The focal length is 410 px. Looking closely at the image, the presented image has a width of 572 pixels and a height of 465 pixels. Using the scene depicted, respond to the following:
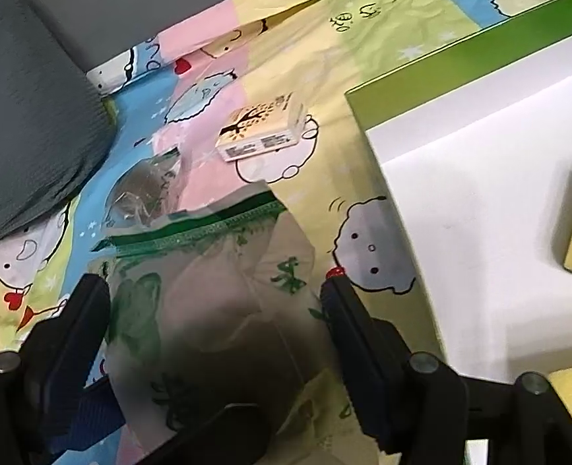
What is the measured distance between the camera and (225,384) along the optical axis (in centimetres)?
9.6

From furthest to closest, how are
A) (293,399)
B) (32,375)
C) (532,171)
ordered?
(532,171) > (293,399) > (32,375)

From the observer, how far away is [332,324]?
0.100 meters

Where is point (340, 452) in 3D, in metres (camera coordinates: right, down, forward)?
(0.016, 0.059, 0.097)

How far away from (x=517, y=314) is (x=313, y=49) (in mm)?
330

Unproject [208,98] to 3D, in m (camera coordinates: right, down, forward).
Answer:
(-0.084, -0.148, 0.426)

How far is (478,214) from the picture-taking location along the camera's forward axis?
0.228 meters

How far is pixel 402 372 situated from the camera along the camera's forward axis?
7.9 cm

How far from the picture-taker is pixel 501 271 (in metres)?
0.206

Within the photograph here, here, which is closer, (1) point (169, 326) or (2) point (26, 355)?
(2) point (26, 355)

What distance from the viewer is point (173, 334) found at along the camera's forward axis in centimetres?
9.8

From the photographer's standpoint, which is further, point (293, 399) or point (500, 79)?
point (500, 79)

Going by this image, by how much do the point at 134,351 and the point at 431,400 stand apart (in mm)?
75

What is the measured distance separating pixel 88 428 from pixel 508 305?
0.204 metres

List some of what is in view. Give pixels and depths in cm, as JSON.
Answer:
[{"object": "green-rimmed white box", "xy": [479, 157], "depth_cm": 24.3}, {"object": "small printed box", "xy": [261, 131], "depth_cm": 32.1}]

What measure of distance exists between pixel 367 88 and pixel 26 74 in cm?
41.8

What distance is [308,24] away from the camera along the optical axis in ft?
1.415
